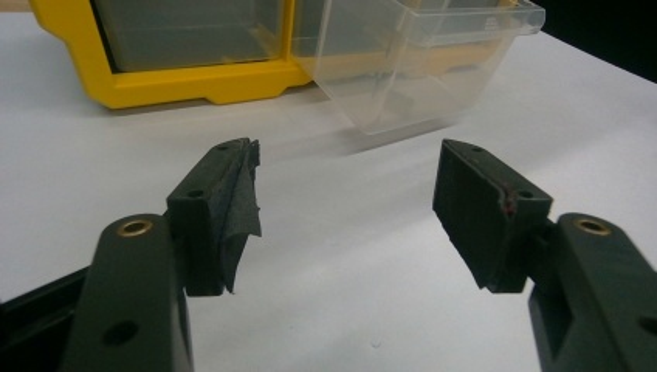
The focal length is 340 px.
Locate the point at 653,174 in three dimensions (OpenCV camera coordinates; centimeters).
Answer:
(28.4, -1.1, 29.3)

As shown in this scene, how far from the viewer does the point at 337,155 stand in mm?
236

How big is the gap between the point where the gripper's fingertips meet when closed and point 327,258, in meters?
0.08

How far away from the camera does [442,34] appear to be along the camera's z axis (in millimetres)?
170

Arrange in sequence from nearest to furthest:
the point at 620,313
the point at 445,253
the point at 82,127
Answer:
the point at 620,313, the point at 445,253, the point at 82,127

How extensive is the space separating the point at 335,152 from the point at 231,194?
15.4 centimetres

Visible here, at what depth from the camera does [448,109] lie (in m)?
0.26

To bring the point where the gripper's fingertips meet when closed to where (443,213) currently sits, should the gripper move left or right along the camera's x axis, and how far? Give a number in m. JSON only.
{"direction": "right", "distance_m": 0.032}

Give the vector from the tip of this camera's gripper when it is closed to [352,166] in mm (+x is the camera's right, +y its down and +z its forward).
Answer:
(12, -9, 123)

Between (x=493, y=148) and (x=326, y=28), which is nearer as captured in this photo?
(x=326, y=28)

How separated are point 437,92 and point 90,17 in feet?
0.69

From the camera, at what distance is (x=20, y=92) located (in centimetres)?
22.6

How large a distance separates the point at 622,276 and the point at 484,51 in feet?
0.66

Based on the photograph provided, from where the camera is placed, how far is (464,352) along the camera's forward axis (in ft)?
0.50

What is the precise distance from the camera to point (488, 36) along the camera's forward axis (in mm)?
190

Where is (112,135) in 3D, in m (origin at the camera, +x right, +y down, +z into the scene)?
(-0.137, -0.032, 0.212)

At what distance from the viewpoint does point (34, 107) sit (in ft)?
0.71

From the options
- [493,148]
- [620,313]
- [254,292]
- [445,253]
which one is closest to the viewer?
[620,313]

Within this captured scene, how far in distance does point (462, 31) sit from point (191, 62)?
0.18m

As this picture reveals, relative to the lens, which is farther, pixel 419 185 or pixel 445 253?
pixel 419 185

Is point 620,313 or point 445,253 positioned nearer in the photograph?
point 620,313

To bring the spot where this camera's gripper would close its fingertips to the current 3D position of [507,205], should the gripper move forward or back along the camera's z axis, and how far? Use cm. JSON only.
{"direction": "back", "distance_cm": 3.0}

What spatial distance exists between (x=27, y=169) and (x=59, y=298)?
0.545 feet

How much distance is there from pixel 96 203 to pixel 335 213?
0.417 feet

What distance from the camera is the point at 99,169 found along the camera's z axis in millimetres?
190

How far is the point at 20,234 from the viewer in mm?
155

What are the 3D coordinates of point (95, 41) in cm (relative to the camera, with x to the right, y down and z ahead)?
(-13.1, -8.2, 18.7)
